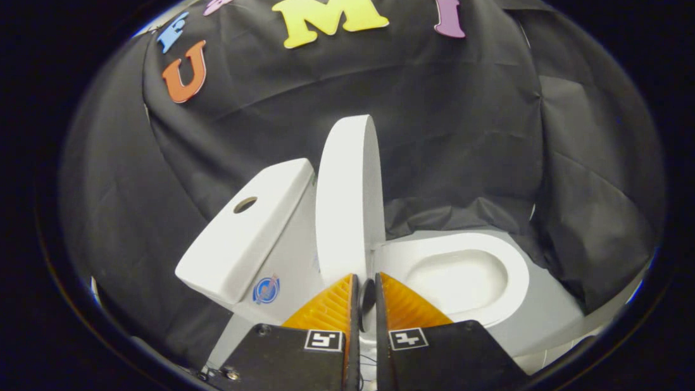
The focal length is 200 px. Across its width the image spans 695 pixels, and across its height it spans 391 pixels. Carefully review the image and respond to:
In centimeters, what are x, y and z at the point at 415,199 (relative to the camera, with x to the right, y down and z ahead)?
(36.6, 2.6, 106.2)

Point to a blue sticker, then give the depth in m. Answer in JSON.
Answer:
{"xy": [266, 290], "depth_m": 0.215}

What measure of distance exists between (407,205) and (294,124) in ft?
2.452

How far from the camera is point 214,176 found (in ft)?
2.919

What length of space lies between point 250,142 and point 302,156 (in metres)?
0.255

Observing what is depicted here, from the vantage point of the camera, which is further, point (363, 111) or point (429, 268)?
point (363, 111)

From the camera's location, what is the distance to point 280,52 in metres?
0.546

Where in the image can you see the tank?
(252,229)

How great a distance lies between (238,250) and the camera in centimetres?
19.7

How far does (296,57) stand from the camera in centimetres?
57.5

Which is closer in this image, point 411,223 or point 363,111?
point 363,111

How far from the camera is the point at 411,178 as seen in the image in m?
0.968

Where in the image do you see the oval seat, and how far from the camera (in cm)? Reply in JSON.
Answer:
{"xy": [512, 267], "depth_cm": 35.7}

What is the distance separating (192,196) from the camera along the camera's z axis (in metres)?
0.863

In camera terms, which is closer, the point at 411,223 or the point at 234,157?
the point at 234,157

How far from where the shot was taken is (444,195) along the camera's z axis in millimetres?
1021

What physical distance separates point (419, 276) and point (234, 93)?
3.348 feet

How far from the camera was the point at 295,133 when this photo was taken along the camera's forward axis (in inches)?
31.65

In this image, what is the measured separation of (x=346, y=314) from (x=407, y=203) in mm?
1047

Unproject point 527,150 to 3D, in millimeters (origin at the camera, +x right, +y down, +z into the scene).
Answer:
(828, -245, 642)
